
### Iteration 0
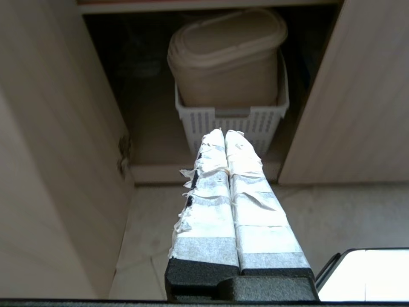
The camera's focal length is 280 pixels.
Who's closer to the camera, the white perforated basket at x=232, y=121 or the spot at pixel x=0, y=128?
The spot at pixel x=0, y=128 is closer.
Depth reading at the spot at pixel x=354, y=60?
43.0 centimeters, roughly.
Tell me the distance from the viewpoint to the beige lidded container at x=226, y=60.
54.5 centimeters or so.

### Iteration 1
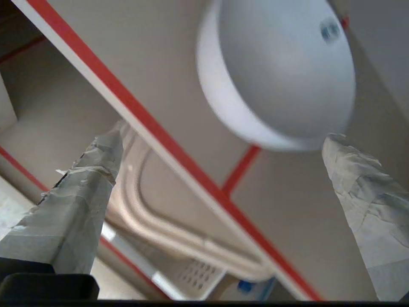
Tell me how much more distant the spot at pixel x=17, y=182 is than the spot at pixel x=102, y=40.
The spot at pixel x=17, y=182 is 31.7 centimeters farther back.
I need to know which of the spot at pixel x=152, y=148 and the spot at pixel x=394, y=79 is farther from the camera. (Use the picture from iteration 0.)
My answer is the spot at pixel x=152, y=148.

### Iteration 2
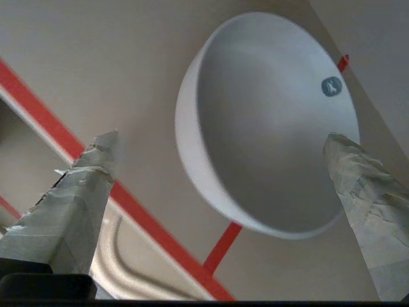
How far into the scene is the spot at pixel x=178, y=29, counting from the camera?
The depth is 17.8 centimeters.
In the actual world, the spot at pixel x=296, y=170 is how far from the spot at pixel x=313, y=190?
1.6 centimeters
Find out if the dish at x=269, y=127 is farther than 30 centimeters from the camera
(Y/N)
N
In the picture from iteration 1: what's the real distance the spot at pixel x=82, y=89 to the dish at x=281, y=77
roughly 47.7 centimeters
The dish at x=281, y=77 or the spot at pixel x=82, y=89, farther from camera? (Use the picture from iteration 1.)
The spot at pixel x=82, y=89, I'd say.
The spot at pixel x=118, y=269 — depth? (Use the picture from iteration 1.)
Depth: 51.6 centimeters.
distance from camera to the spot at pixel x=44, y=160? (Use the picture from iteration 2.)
Its depth is about 49.9 centimeters.
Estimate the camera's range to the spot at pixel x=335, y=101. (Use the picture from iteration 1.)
About 19.1 centimeters from the camera.
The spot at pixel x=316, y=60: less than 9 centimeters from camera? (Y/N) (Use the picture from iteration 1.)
N
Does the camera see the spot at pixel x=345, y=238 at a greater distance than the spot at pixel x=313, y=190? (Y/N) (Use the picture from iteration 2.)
Y
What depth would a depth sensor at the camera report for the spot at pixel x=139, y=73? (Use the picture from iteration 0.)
Roughly 100.6 centimeters from the viewpoint.
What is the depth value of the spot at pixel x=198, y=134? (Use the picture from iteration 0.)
70.1 centimeters.
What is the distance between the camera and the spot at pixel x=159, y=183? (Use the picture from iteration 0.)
The camera is 82.7 centimeters from the spot at pixel x=159, y=183.
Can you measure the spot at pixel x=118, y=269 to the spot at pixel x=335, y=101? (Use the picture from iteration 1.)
48.3 centimeters
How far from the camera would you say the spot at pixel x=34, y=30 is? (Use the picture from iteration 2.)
It's 13.8 centimeters away.
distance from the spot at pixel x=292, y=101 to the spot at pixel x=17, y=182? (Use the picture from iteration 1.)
Roughly 49.8 centimeters.
